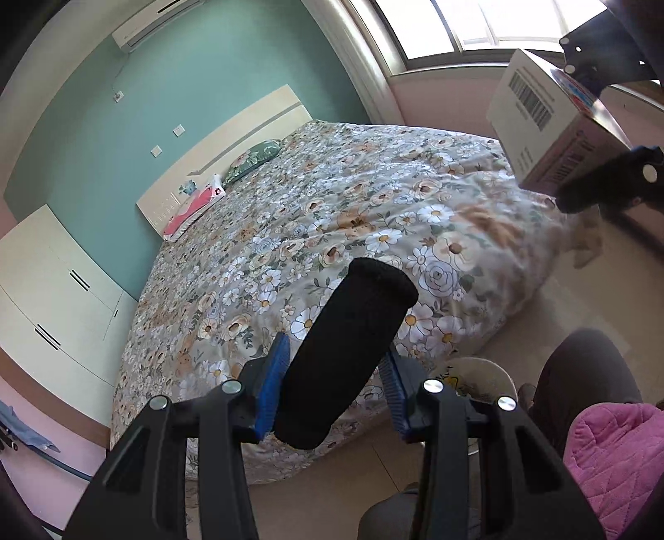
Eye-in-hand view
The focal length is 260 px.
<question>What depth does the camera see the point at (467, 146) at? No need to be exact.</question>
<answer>~631 millimetres</answer>
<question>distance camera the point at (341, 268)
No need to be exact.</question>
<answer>~546 millimetres</answer>
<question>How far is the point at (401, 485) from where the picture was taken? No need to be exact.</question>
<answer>~584 millimetres</answer>
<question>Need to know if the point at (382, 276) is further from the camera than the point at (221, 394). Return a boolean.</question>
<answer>true</answer>
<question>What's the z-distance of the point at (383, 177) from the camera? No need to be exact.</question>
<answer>~727 millimetres</answer>
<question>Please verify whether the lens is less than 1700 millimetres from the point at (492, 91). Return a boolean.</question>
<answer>true</answer>
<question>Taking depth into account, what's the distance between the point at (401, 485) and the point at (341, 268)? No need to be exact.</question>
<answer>~711 millimetres</answer>
